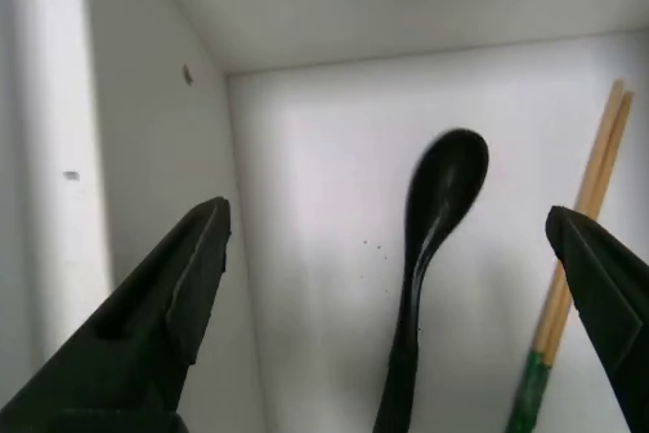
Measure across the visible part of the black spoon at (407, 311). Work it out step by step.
Physical size ≈ 16.6 cm
Opposite edges: (376, 417), (463, 128)
Apparent size = √((463 - 376)² + (417 - 128)²) = 302 px
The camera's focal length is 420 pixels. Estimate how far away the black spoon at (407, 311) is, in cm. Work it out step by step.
Distance from the camera = focal length · physical size / apparent size = 420 · 16.6 / 302 = 23.1 cm
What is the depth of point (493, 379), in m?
0.234
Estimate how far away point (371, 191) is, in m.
0.240
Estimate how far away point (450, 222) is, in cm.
22.7
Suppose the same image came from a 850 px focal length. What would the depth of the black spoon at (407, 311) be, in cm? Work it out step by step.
Distance from the camera = focal length · physical size / apparent size = 850 · 16.6 / 302 = 46.7 cm
